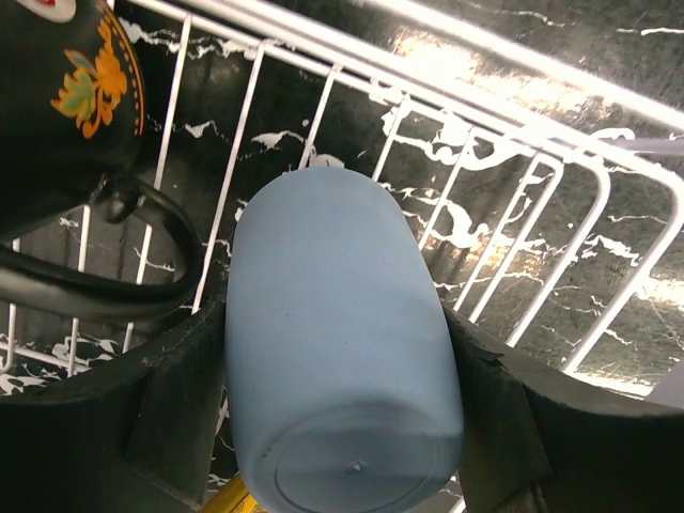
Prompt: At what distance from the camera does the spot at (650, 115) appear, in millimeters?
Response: The camera is 185 millimeters from the spot at (650, 115).

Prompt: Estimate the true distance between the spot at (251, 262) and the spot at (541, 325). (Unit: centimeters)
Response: roughly 18.2 centimeters

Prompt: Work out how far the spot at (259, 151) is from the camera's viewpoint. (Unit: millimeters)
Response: About 197 millimeters.

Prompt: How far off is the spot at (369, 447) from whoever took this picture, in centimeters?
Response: 9.4 centimeters from the camera.

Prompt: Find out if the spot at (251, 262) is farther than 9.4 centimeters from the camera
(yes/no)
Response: yes

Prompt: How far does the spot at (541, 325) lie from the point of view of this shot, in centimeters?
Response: It's roughly 23.5 centimeters from the lens.

